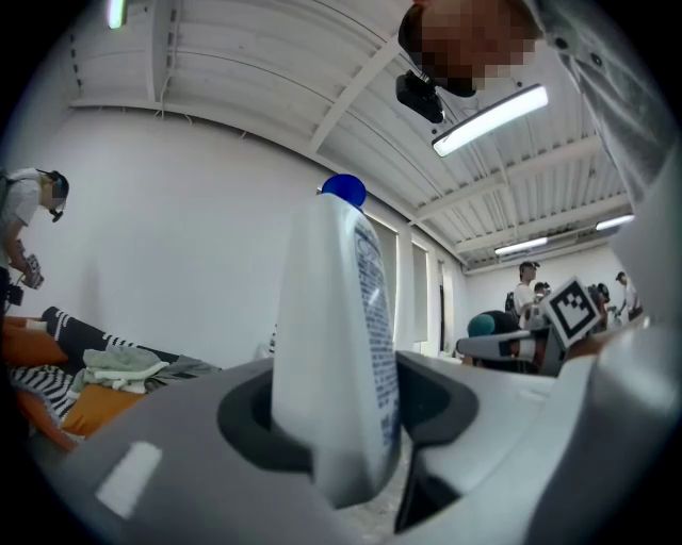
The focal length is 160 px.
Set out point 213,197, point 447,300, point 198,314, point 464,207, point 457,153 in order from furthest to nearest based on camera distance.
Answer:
point 447,300
point 464,207
point 457,153
point 213,197
point 198,314

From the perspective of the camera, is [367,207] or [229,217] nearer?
[229,217]

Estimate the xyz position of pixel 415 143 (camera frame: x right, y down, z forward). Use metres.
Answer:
(0.784, -1.421, 1.394)

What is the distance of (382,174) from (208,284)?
2210 millimetres

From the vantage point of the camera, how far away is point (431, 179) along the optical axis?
6.033 feet

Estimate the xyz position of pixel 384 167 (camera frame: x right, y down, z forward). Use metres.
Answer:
(0.510, -1.317, 1.775)

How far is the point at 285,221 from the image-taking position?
135.7cm

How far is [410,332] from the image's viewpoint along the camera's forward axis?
7.004 feet

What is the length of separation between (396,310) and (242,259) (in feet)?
6.648

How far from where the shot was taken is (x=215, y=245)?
100.4 cm

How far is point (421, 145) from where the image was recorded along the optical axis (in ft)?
4.607

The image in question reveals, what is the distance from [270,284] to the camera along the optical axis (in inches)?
47.40

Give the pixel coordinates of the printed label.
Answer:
[373,319]

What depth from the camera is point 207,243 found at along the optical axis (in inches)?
38.07

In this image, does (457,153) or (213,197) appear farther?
(457,153)

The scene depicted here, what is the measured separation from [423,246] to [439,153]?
2032mm

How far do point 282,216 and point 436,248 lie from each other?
121.48 inches

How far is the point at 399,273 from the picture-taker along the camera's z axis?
2.410 metres
